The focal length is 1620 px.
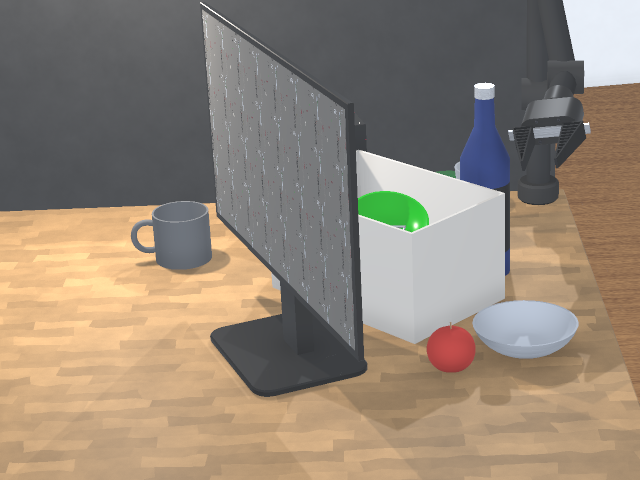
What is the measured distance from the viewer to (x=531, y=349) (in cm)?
220.3

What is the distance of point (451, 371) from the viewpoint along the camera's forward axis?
7.230 feet

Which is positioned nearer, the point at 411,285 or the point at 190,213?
the point at 411,285

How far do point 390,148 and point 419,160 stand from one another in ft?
0.195

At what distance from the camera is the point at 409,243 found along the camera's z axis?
2.250 metres

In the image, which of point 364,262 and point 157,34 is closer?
point 364,262

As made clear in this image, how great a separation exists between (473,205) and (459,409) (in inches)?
13.43

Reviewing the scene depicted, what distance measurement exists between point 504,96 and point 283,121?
3.151 ft

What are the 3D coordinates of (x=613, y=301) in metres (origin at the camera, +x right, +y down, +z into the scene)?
(0.759, 0.159, 4.188)

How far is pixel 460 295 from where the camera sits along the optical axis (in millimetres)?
2354

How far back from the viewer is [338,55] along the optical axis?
295.2 centimetres

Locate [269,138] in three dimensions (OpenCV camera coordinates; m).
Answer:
(-0.068, -0.136, 2.174)

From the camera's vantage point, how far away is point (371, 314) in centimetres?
235.6

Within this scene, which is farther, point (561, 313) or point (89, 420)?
point (561, 313)

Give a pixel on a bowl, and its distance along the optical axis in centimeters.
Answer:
(525, 328), 231.9 centimeters

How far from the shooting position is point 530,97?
8.862 ft

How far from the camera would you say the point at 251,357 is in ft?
7.449

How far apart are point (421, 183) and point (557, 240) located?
0.934 feet
